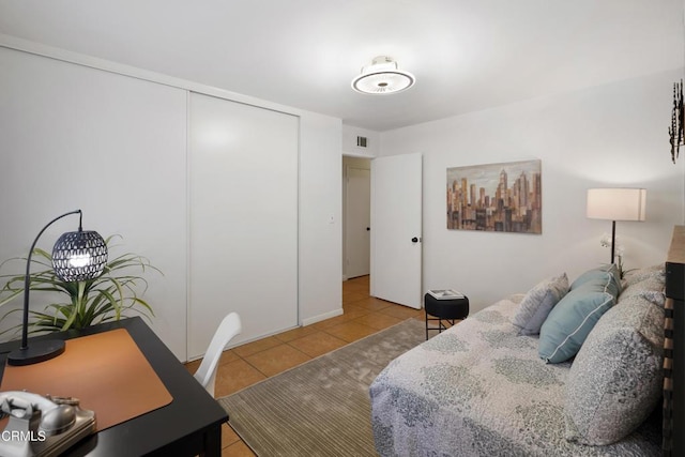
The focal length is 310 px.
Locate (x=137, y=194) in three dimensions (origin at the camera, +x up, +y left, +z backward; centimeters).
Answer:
(28, 168, -256)

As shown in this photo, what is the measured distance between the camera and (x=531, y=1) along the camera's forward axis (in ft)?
5.67

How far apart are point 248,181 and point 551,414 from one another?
294cm

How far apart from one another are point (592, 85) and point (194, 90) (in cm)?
364

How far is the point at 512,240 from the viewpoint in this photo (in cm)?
348

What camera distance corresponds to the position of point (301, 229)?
364 cm

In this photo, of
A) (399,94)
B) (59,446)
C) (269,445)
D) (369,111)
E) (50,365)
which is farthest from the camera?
(369,111)

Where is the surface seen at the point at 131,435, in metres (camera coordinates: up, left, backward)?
(-0.59, 0.61, -0.89)

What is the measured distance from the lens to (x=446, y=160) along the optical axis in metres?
4.01

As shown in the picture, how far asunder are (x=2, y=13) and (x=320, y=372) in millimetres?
3177

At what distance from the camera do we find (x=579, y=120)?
9.82 feet

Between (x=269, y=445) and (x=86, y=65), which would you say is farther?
(x=86, y=65)

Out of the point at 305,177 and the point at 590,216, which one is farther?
the point at 305,177

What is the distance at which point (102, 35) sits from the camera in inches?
81.6

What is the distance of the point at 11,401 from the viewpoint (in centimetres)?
85

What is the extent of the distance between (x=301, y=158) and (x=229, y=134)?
33.1 inches

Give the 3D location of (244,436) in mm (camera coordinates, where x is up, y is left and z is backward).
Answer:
(-1263, 596, -1897)

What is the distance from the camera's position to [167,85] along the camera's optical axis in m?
2.68

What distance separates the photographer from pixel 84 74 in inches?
91.7

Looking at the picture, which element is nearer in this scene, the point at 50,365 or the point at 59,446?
the point at 59,446

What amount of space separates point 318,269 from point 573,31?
310 cm

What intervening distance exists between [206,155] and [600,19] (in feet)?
10.1

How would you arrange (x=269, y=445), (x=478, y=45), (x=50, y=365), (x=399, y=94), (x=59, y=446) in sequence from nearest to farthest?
1. (x=59, y=446)
2. (x=50, y=365)
3. (x=269, y=445)
4. (x=478, y=45)
5. (x=399, y=94)
